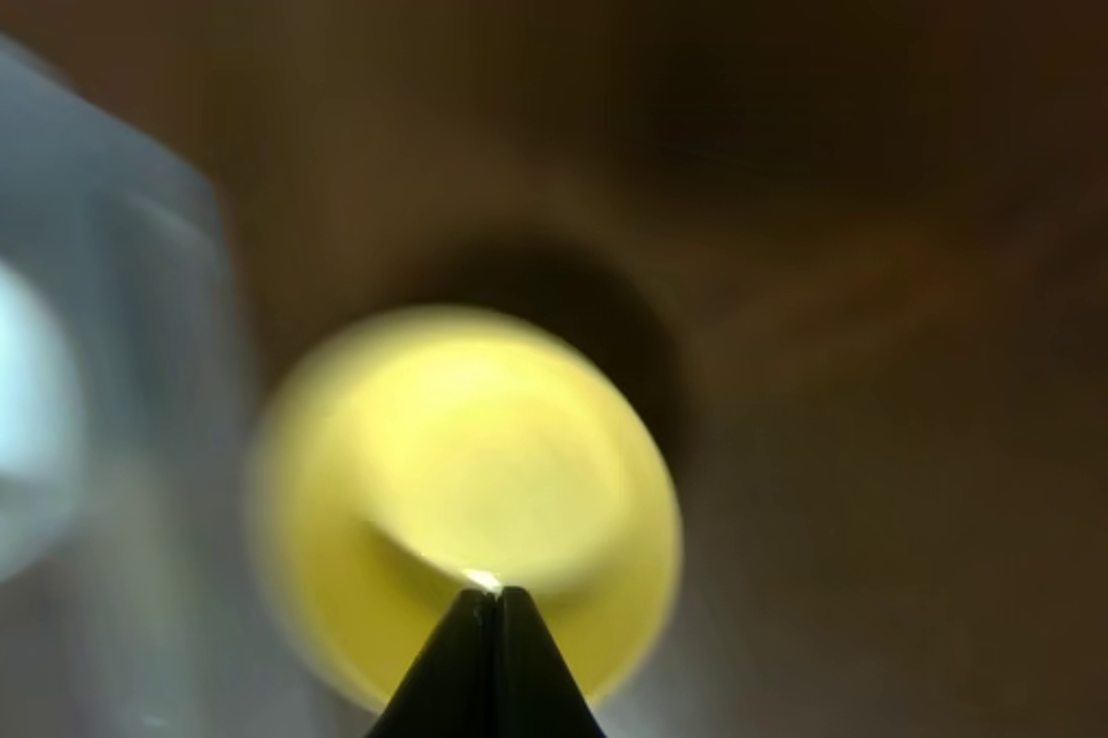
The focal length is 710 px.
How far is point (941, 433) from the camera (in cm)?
23.3
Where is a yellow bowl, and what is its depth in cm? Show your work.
Pixel: (459, 465)
Opposite edges: (250, 514), (671, 498)
Size in the image = √((671 - 250)² + (514 - 498)²) = 421 px
Real size ≈ 16.6 cm
Distance from the camera = focal length × real size / size in the image = 710 × 16.6 / 421 = 28.0 cm
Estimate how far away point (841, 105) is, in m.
0.240
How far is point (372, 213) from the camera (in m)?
0.277
